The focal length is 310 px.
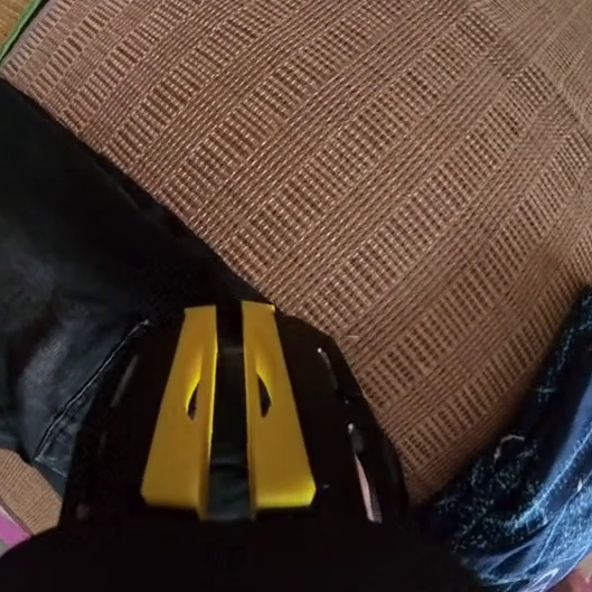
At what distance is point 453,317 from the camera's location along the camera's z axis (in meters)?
0.20

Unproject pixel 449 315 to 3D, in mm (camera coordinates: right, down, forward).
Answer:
(104, 12, 203)

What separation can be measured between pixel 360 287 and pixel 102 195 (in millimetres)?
189

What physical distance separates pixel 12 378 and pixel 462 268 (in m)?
0.37

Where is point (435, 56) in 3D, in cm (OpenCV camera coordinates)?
(10.9, -17.2, 18.5)

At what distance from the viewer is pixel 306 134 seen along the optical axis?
191mm

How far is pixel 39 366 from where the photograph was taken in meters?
0.20

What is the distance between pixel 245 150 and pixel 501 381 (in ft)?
0.79

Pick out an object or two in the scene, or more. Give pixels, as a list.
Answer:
- dark blue garment (569, 433)

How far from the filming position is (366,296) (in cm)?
20.1

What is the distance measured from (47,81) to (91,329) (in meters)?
0.23

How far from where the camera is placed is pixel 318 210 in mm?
196

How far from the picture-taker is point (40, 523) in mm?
253

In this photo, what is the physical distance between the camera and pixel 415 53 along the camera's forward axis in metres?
0.18

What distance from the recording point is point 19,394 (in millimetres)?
196
